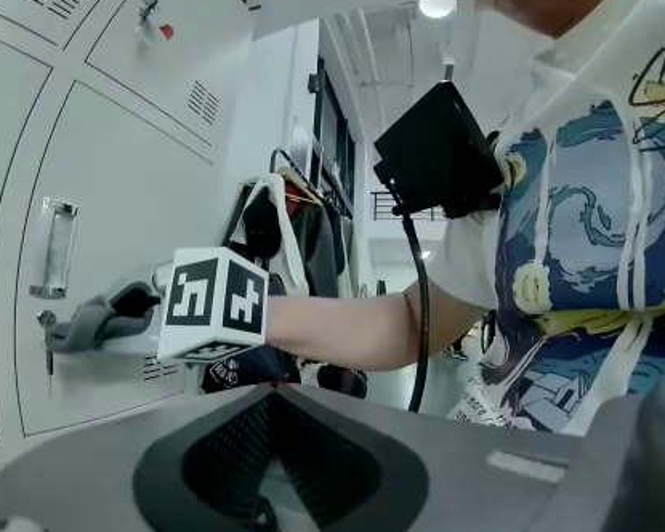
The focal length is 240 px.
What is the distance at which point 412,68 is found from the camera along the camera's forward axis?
359.0 cm

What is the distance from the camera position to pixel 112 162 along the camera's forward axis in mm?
210

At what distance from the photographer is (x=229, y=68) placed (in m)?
0.396

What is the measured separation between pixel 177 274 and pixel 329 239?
1.047 metres

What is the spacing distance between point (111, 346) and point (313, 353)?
0.231 m

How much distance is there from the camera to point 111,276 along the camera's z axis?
224 mm

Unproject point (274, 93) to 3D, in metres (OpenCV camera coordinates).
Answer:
(-0.360, -1.260, 1.516)

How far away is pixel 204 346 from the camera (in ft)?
0.514

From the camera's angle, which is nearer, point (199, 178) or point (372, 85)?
point (199, 178)

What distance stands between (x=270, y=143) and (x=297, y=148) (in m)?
0.466

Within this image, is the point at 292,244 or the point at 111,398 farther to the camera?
the point at 292,244

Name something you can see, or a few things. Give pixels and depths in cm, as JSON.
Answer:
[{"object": "cloth", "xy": [90, 321], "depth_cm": 15.8}]

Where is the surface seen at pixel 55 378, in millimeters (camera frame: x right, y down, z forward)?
(-306, 134, 146)

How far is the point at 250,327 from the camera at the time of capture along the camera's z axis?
18.8 centimetres

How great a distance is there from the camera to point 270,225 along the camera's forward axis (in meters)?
0.915

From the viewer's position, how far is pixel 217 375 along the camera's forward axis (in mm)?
838

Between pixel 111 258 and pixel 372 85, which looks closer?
pixel 111 258

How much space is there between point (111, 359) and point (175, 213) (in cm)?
23.8
